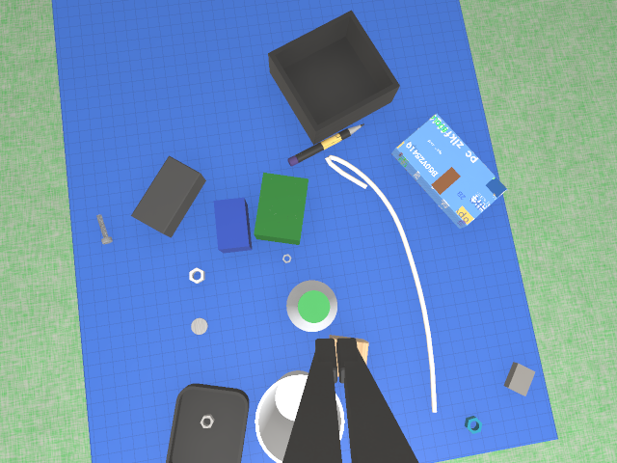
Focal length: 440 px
Operator: From the gripper's perspective, how far above or below its aim is the nut at (203,423) (inches)? No need to be exact.
Robot: down 13 in
Operator: Could you tell me how far to the left or right the nut at (203,423) is from the fingers (inches)? No need to be exact.
Robot: left 5 in
Operator: In the direction the gripper is pointing, how far off is the block at (232,225) (inches)? No need to be exact.
Robot: 12 in
